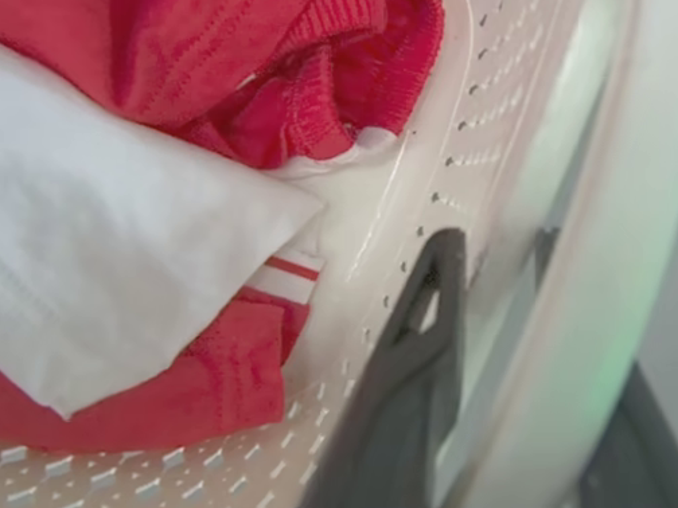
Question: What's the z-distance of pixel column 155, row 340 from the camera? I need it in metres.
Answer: 0.198 m

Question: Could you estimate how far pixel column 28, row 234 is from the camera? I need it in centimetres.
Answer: 18.8 cm

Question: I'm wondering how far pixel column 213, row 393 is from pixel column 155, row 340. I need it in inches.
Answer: 0.9 in

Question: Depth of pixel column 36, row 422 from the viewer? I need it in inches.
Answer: 8.1 in

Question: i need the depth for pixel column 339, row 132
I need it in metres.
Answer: 0.215 m

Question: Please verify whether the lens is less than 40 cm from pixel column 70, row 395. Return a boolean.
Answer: true

